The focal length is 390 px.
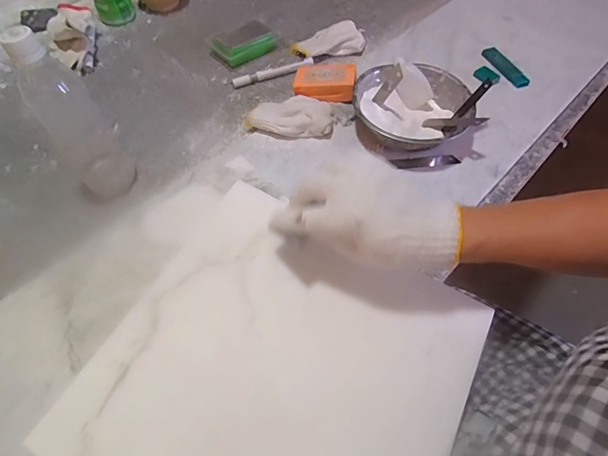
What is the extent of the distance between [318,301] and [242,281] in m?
0.077

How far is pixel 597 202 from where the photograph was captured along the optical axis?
319mm

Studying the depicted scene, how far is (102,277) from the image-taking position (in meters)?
0.417

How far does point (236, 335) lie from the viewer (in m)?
0.366

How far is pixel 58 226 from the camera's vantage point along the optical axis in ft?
1.621

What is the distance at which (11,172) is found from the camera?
0.538m

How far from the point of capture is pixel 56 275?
422 mm

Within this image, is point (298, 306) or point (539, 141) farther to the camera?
point (539, 141)

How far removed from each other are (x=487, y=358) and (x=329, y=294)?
0.665 ft

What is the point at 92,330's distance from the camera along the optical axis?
0.374 meters

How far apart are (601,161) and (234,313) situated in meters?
1.853

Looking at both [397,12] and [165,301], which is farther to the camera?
[397,12]

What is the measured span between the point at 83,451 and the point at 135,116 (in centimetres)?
46.8

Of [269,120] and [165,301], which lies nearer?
[165,301]

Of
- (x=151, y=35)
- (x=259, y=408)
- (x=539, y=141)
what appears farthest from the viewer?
(x=151, y=35)

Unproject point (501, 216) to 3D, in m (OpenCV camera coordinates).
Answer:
(0.162, -0.009, 0.316)

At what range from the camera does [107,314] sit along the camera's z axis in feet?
1.262

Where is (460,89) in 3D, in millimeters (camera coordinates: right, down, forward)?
(222, -196, 547)

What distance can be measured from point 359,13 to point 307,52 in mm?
172

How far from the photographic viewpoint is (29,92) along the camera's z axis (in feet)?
1.311

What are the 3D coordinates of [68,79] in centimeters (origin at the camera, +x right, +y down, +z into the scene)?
(-25.0, -15.7, 41.1)

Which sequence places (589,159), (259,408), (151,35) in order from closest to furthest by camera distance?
(259,408) → (151,35) → (589,159)

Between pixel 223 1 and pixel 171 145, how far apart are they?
1.267ft
